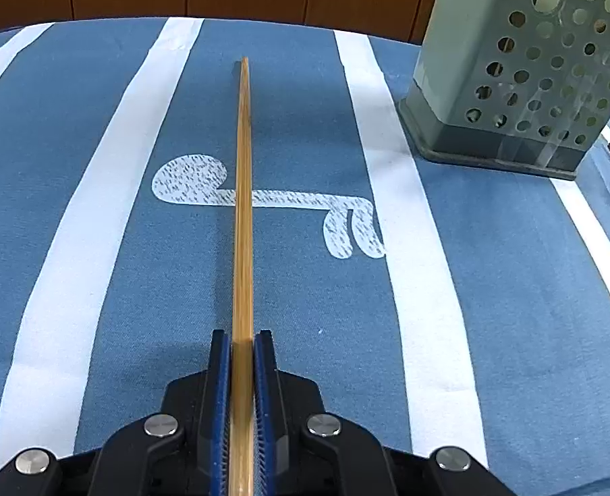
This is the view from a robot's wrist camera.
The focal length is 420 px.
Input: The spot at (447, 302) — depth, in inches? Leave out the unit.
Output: 6.2
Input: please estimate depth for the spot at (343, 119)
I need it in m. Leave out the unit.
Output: 0.223
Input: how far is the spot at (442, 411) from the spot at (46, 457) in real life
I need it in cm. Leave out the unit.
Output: 11.7
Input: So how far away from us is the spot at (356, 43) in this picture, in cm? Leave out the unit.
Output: 29.5
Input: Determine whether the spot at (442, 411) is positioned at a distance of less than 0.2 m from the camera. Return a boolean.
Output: true
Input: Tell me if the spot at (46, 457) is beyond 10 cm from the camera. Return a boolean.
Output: false
